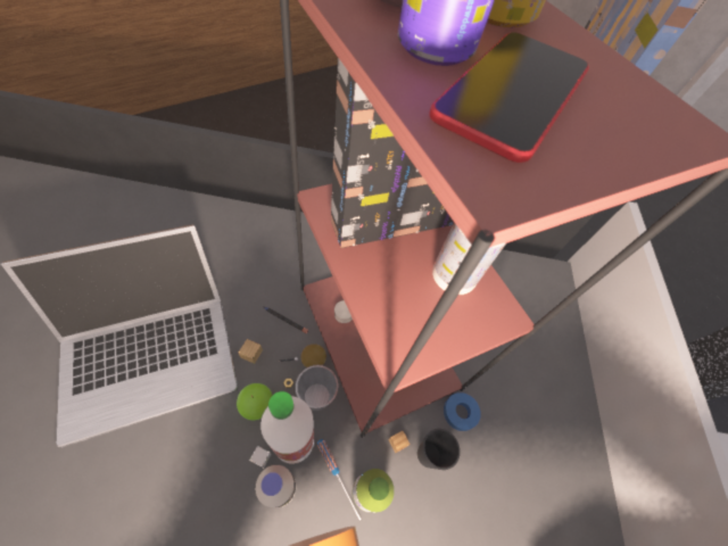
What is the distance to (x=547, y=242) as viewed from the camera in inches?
43.32

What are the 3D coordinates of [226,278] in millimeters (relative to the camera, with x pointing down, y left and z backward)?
(12, 326, -877)

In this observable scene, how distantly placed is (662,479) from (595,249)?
507 millimetres

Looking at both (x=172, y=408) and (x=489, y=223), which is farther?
(x=172, y=408)

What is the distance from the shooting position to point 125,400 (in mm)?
701

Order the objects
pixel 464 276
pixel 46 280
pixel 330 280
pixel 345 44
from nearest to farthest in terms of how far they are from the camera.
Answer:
pixel 464 276
pixel 345 44
pixel 46 280
pixel 330 280

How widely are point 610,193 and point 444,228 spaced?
38.4cm

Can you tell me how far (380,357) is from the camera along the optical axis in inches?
18.67

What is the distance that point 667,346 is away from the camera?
2.168 ft

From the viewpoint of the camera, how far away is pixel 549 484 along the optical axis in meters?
0.713

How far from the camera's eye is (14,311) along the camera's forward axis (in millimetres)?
782

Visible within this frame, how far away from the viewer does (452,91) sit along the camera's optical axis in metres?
0.248

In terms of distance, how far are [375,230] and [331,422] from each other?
0.411 metres

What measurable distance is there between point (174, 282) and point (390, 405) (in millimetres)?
511

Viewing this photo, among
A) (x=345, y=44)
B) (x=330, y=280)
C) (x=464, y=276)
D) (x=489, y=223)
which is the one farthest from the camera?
(x=330, y=280)

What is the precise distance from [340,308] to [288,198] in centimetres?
45.1

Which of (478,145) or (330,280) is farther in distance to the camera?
(330,280)

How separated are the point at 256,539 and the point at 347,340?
383mm

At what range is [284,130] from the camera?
2496 mm

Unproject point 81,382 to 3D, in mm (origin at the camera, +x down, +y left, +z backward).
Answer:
(211, 542, -709)

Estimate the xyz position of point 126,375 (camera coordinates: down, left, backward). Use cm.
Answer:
(20.2, 46.5, -72.5)

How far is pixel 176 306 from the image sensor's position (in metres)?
0.798
